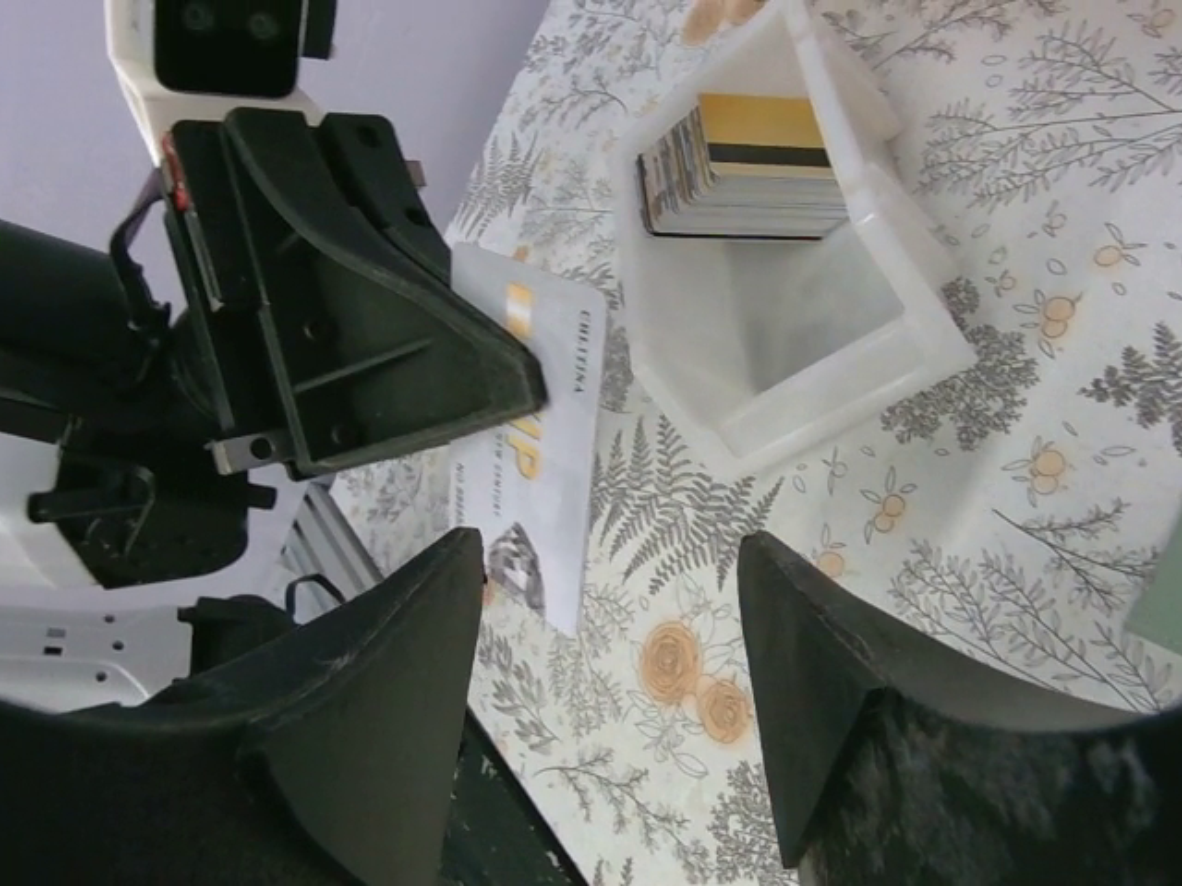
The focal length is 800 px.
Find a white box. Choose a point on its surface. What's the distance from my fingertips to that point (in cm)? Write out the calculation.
Where the fingertips would meet: pixel (609, 550), depth ≈ 14.9 cm
White box: pixel (830, 399), depth ≈ 31.7 cm
Ahead = object depth - fingertip depth = 31.7 - 14.9 = 16.8 cm
Right of the fingertips ≈ 8.7 cm
Down from the fingertips ≈ -3.9 cm
Distance = √(ahead² + right² + down²) = √(16.8² + 8.7² + (-3.9)²) = 19.3 cm
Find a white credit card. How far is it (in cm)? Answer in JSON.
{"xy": [543, 434], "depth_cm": 18.3}
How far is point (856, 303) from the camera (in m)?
0.366
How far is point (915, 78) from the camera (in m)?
0.378
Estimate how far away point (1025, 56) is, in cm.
33.7
